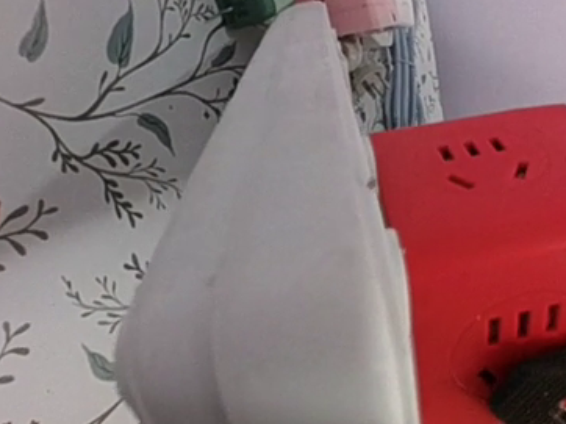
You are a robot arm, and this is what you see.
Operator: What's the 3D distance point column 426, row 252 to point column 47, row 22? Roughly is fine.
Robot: About 16 cm.
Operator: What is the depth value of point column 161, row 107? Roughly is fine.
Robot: 24 cm or so.
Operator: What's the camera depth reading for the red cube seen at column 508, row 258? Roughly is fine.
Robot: I'd estimate 9 cm.
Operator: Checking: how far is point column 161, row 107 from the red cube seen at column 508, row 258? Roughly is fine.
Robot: Looks like 19 cm.
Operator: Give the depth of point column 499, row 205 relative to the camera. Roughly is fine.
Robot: It's 9 cm away.
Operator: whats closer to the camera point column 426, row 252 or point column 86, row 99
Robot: Point column 426, row 252 is closest.
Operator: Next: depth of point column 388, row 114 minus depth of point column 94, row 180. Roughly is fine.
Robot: Approximately 30 cm.
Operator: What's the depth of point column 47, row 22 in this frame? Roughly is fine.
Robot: Around 18 cm.
